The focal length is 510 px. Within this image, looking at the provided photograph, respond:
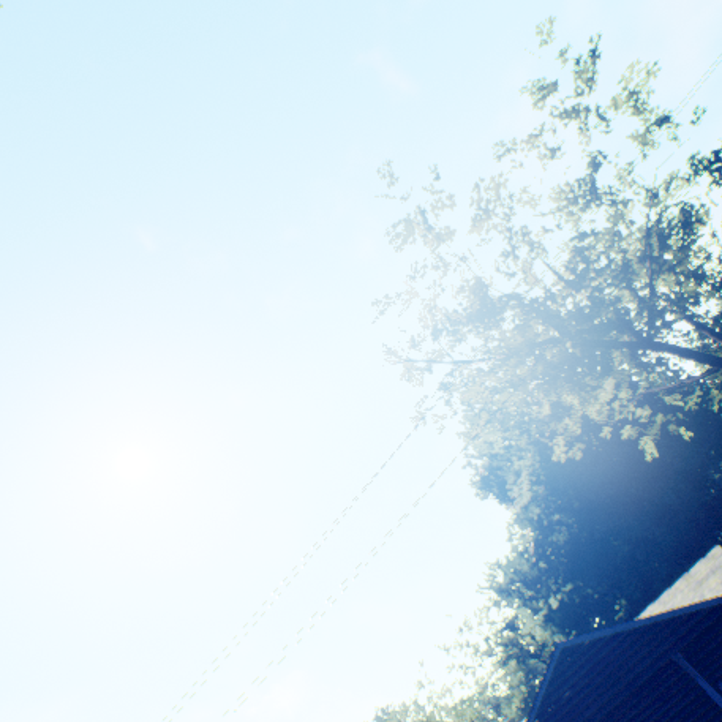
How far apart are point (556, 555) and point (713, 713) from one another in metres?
19.5

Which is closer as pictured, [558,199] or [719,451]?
[558,199]

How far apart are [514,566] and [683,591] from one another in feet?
65.4

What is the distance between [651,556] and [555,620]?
1125 centimetres

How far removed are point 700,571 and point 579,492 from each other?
14203 millimetres

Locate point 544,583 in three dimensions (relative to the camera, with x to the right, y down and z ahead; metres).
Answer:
(14.61, 17.86, 40.13)

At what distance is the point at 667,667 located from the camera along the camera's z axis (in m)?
19.5

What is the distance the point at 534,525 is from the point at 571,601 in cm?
997

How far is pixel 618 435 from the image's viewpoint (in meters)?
41.0

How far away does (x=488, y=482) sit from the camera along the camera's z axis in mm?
47246

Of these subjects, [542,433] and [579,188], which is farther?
[542,433]

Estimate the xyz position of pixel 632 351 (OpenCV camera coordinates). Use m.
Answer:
(9.52, -0.27, 18.04)

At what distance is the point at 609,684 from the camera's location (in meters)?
16.3

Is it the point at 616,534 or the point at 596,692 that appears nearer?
the point at 596,692

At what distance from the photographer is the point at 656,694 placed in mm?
19395

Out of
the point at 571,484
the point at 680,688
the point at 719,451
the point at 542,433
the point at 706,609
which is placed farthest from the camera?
the point at 719,451

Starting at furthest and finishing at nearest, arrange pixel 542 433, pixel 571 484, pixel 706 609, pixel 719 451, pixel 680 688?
pixel 719 451, pixel 542 433, pixel 571 484, pixel 680 688, pixel 706 609

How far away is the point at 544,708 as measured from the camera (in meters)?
17.2

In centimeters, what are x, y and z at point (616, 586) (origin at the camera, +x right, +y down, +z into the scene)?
(1857, 1650, 3671)

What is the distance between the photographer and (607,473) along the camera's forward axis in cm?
3764

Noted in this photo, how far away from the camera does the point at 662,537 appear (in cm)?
3915

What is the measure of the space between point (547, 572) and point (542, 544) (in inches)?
117

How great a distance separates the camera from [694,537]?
125 feet
